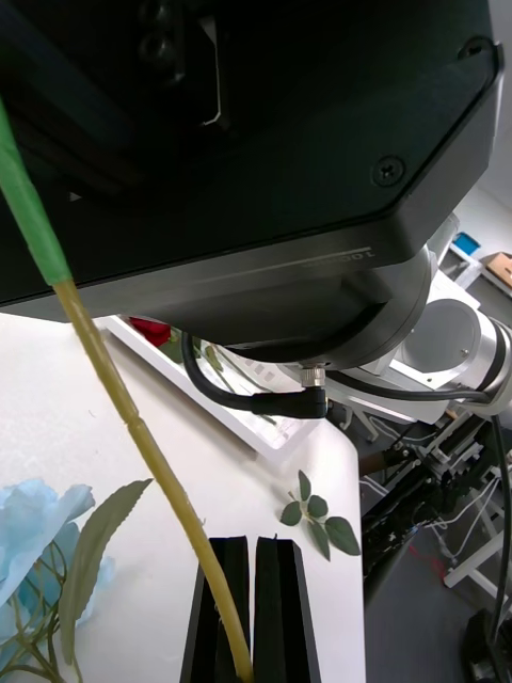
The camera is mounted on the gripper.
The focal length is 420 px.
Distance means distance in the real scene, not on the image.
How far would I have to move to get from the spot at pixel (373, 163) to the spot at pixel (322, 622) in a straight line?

It's about 0.504 metres.

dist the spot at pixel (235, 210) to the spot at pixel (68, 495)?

Around 0.204 metres, point to point.

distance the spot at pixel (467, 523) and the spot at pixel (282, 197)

3.694 metres or so.

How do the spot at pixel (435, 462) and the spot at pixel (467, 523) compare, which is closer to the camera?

The spot at pixel (435, 462) is closer to the camera.

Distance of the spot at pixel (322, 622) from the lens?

Looks like 0.442 metres.

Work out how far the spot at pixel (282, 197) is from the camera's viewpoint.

Close to 0.069 metres.

